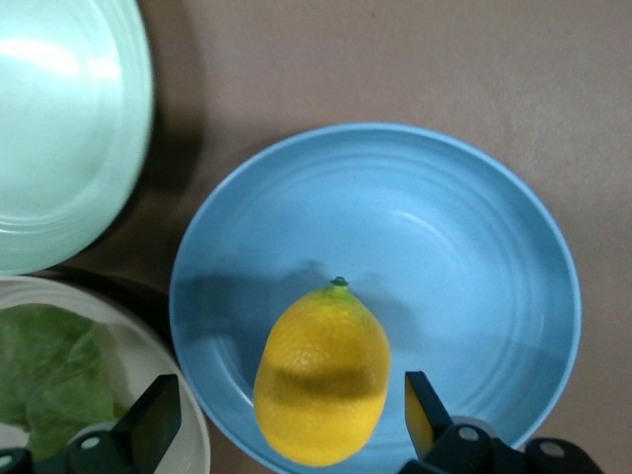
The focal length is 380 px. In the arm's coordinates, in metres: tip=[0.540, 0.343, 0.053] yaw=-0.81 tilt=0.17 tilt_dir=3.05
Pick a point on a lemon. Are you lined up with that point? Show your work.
Lemon: at (321, 382)
Going straight down, the gripper lands at: (293, 377)
Error right in the image ~ 0.013 m
Error up in the image ~ 0.002 m
Image right, in the arm's axes = (cos(yaw), sin(yaw)) = (cos(-0.81), sin(-0.81)) = (0.689, -0.724)
Image up, in the arm's axes = (-sin(yaw), cos(yaw)) = (0.724, 0.689)
Move = error right * image right + error up * image up = 0.013 * (0.689, -0.724) + 0.002 * (0.724, 0.689) = (0.010, -0.008) m
Target = tip + move = (0.540, 0.343) + (0.010, -0.008) = (0.550, 0.335) m
Distance to move = sqrt(0.010**2 + (-0.008)**2) = 0.013 m
Lined up (within 0.02 m)? 0.013 < 0.02, so yes
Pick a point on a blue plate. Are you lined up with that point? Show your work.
Blue plate: at (441, 241)
Going straight down, the gripper lands at: (293, 377)
Error right in the image ~ 0.069 m
Error up in the image ~ 0.049 m
Image right, in the arm's axes = (cos(yaw), sin(yaw)) = (cos(-0.81), sin(-0.81)) = (0.689, -0.724)
Image up, in the arm's axes = (-sin(yaw), cos(yaw)) = (0.724, 0.689)
Move = error right * image right + error up * image up = 0.069 * (0.689, -0.724) + 0.049 * (0.724, 0.689) = (0.083, -0.016) m
Target = tip + move = (0.540, 0.343) + (0.083, -0.016) = (0.623, 0.327) m
Distance to move = sqrt(0.083**2 + (-0.016)**2) = 0.085 m
Lined up (within 0.02 m)? 0.085 >= 0.02, so no
